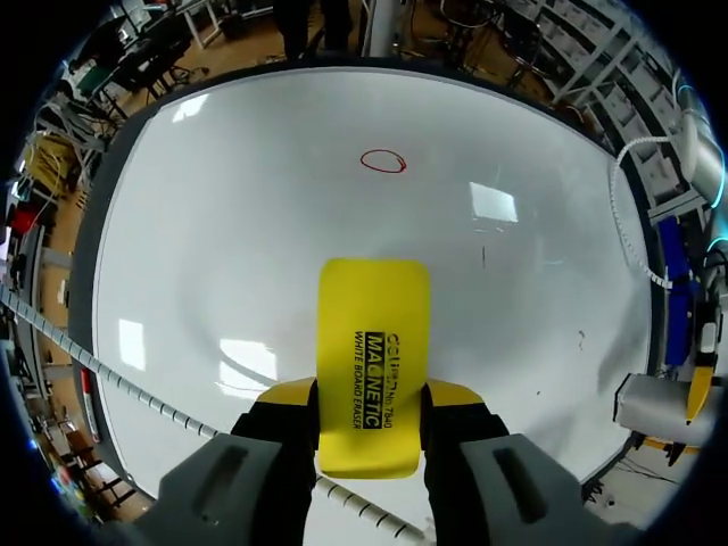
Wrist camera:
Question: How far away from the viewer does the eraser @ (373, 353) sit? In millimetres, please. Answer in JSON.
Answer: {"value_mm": 91}

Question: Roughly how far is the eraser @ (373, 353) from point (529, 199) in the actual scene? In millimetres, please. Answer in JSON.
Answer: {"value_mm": 223}

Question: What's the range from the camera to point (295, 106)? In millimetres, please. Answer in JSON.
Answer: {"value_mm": 197}

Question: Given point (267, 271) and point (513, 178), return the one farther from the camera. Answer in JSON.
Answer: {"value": "point (513, 178)"}

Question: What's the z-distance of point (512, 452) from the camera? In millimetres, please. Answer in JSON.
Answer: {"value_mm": 43}

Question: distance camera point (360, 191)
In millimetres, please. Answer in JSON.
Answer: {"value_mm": 185}

